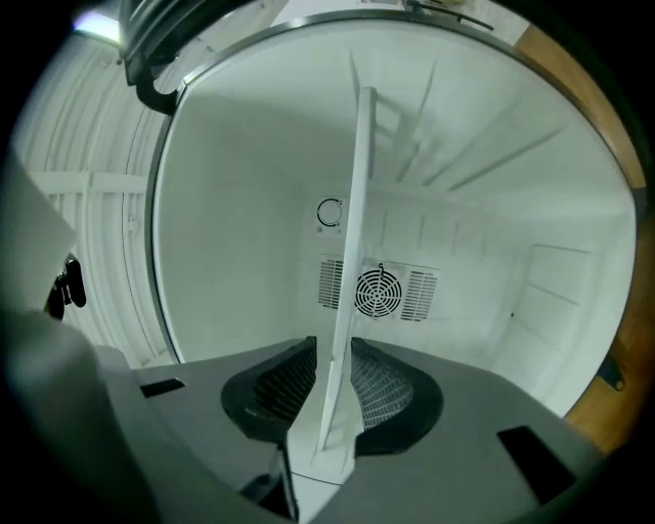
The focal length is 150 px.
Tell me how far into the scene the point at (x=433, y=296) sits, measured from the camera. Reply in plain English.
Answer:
It's about 0.228 meters away.
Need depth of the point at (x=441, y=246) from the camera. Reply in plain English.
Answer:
It's roughly 0.213 meters from the lens.
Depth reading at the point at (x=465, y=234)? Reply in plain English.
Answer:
0.199 meters or so.
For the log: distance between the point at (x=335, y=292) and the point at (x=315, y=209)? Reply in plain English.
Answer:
Roughly 0.143 meters in a straight line.
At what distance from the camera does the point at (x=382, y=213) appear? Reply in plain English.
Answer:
0.225 meters from the camera.
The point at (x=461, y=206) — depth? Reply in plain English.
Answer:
It's 0.192 meters away.
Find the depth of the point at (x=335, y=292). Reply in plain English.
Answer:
0.260 meters or so.
